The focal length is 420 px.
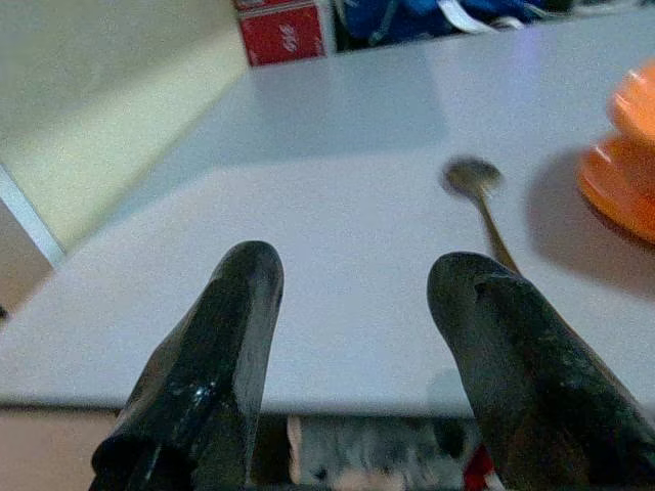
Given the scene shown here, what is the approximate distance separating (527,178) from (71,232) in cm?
38.6

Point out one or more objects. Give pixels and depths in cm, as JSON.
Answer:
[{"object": "spoon", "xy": [480, 205], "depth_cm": 29.0}, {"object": "table", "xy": [338, 205], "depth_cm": 32.9}]

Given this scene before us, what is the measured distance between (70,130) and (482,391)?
1.401 feet

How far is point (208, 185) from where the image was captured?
410 millimetres

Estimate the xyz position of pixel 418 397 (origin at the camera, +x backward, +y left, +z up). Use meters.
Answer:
(-0.188, -0.042, -0.071)

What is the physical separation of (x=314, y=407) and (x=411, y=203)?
171mm

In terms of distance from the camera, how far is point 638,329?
0.191 meters

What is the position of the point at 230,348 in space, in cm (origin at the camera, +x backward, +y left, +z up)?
(-6.3, 1.5, -1.6)

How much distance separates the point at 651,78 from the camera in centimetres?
27.4

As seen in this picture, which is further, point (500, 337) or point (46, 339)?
point (46, 339)

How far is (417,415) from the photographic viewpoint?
184 millimetres

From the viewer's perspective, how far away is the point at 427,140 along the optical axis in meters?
0.388

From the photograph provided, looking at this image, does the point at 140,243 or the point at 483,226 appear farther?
the point at 140,243

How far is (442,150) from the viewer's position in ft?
1.197

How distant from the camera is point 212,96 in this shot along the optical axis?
651 millimetres

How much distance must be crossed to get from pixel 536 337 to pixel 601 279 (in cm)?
18.9

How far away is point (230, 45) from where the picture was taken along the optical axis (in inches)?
28.21

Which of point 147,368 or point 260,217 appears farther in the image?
point 260,217
